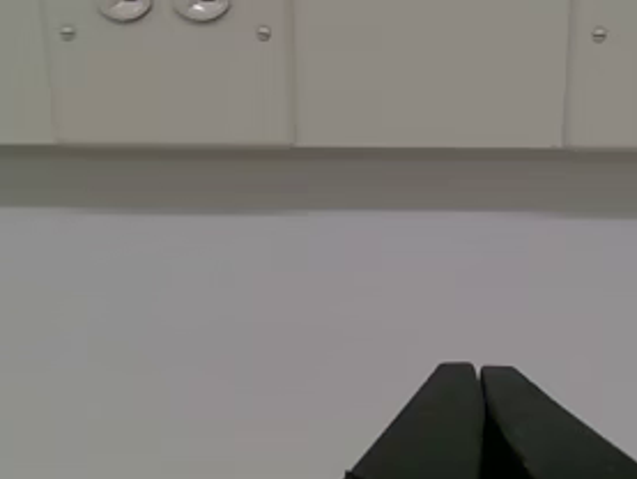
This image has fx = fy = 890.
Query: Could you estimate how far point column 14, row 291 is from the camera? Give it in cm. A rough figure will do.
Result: 54 cm
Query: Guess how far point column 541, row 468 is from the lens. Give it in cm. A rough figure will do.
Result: 8 cm
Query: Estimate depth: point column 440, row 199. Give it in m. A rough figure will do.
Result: 0.51 m
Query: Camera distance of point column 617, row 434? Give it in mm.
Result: 553 mm
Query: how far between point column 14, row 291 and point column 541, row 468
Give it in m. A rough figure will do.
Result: 0.50 m
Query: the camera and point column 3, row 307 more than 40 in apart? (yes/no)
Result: no
